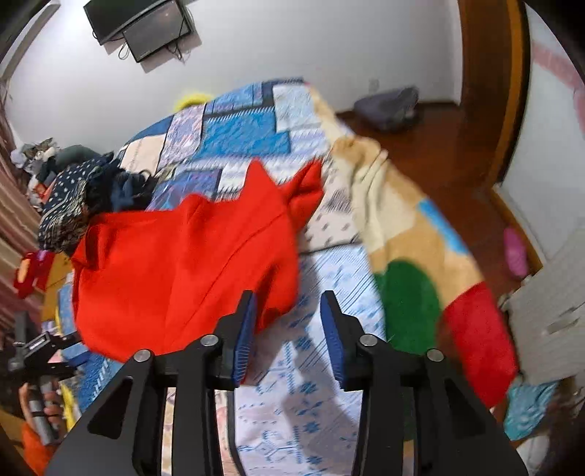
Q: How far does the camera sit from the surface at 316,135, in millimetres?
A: 484 mm.
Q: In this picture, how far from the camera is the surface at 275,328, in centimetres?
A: 17.0 cm.
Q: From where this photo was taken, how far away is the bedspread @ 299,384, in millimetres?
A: 144 mm.
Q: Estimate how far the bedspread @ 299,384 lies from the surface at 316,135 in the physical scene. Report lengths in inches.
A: 19.6 in.
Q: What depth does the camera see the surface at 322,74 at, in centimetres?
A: 116.3 cm.
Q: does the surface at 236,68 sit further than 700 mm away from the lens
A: Yes.
